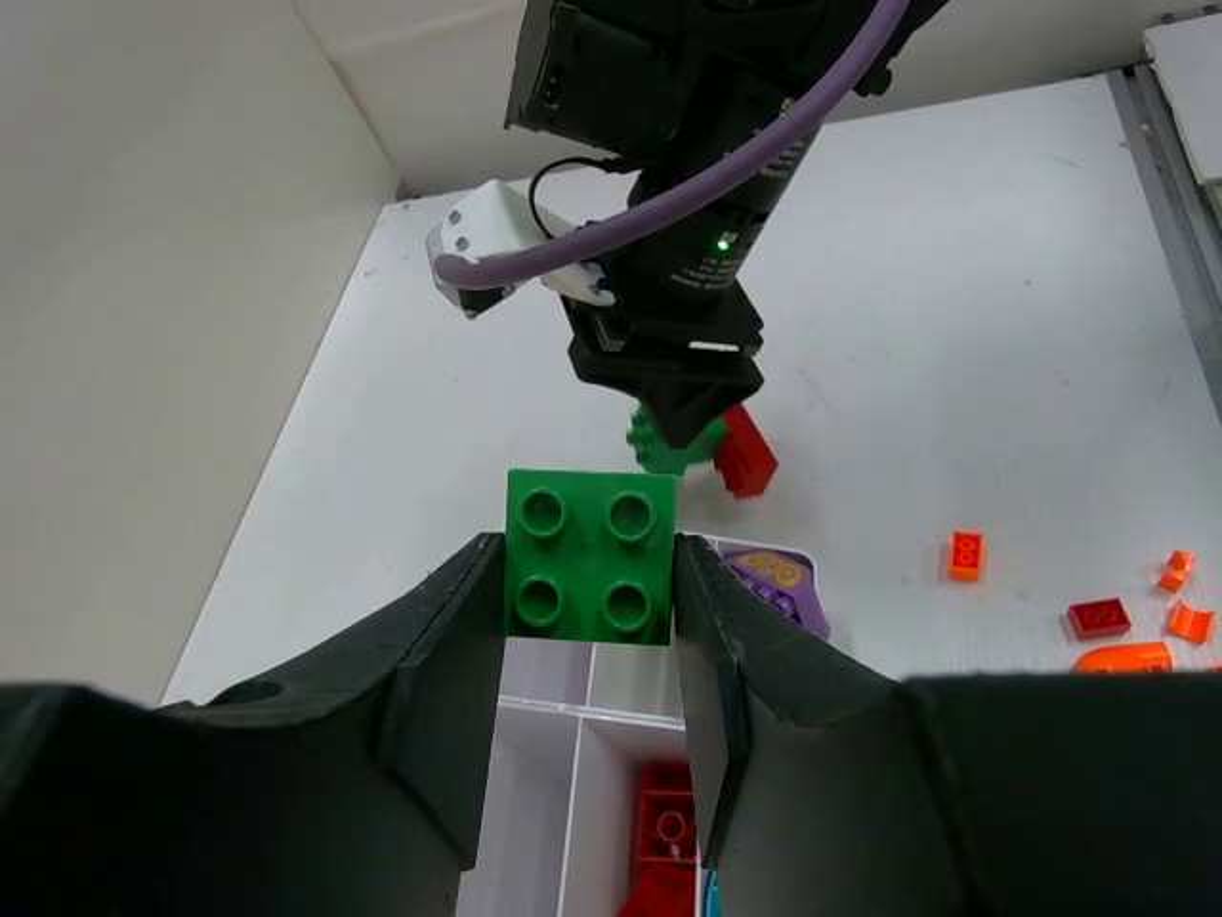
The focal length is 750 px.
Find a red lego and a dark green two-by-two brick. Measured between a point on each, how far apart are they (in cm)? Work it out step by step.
Red lego: pixel (745, 459), depth ≈ 44.1 cm
Dark green two-by-two brick: pixel (587, 535), depth ≈ 13.6 cm
Difference across the image ≈ 8.3 cm
Depth difference = 44.1 - 13.6 = 30.5 cm
Total distance = √(difference across the image² + depth difference²) = √(8.3² + 30.5²) = 31.6 cm
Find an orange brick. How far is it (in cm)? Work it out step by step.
Location: (965, 543)
Edges: (967, 532), (967, 581)
Apparent size = 581 - 532 = 49 px
True size ≈ 2.8 cm
Distance = focal length × true size / apparent size = 750 × 2.8 / 49 = 42.9 cm
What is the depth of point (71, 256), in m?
0.493
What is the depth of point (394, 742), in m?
0.073
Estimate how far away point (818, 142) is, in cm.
66.7
